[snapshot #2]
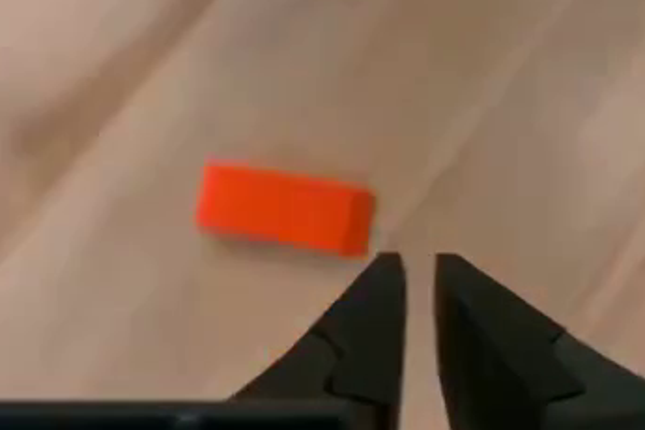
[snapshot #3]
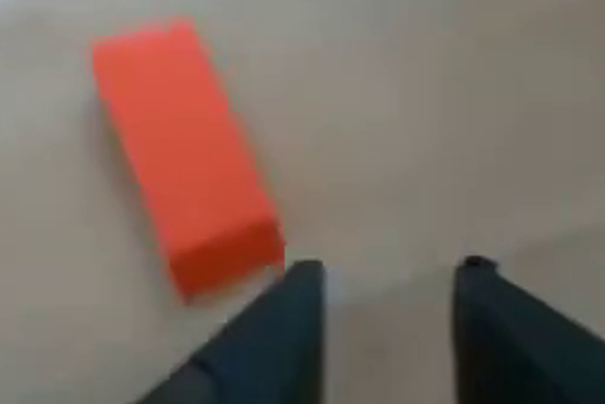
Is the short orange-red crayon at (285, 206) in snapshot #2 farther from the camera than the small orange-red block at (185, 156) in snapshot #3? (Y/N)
Y
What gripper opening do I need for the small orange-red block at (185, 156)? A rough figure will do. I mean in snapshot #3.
About 2 cm
